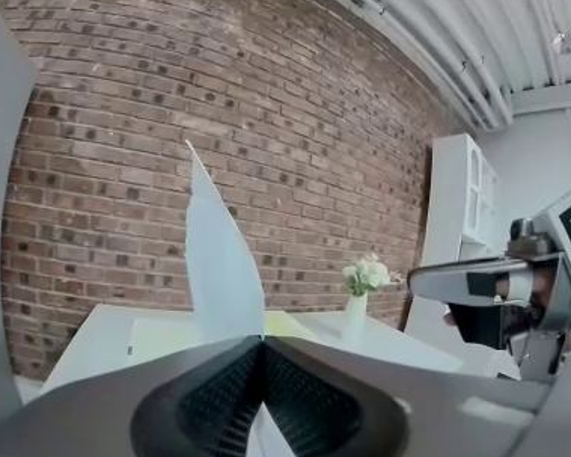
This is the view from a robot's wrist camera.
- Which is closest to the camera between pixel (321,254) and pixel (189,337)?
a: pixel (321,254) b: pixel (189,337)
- b: pixel (189,337)
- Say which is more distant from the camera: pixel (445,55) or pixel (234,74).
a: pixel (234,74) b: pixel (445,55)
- b: pixel (445,55)
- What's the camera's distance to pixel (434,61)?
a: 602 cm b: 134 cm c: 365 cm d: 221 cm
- b: 134 cm
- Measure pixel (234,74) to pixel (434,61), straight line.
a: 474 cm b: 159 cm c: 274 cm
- b: 159 cm
